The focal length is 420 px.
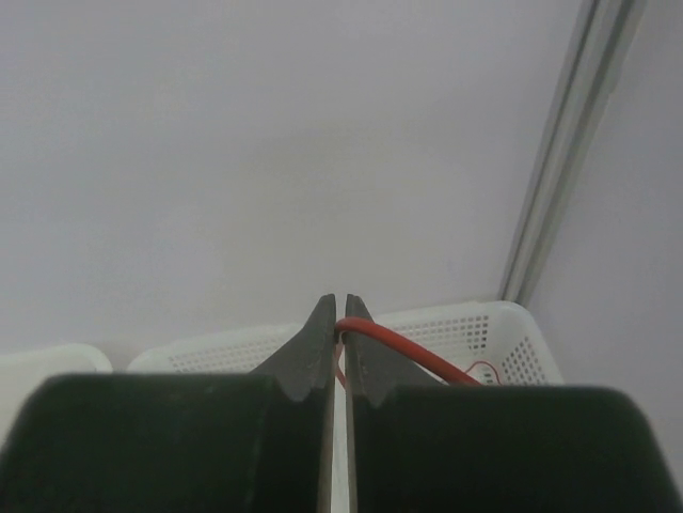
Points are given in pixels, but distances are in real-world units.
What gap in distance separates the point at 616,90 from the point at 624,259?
0.141 m

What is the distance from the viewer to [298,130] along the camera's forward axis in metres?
0.363

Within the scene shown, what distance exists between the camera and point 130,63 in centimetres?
30.5

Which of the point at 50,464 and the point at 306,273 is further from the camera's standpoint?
the point at 306,273

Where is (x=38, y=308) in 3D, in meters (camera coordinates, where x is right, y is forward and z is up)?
(-0.358, 0.486, -0.055)

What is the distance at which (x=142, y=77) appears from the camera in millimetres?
313

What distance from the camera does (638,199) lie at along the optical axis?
1.080 ft

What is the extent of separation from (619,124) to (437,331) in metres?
0.339

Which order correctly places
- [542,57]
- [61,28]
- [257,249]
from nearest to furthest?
1. [61,28]
2. [542,57]
3. [257,249]

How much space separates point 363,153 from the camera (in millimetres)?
390

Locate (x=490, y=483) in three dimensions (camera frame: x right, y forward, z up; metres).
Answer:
(0.010, 0.029, -0.016)

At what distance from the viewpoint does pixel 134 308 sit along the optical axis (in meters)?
0.510

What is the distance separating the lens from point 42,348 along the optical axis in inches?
21.58

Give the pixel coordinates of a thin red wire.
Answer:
(397, 347)

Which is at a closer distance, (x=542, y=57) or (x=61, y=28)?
(x=61, y=28)

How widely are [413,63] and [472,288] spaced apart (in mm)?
336

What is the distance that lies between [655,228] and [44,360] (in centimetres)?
69.3

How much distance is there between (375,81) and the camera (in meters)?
0.340
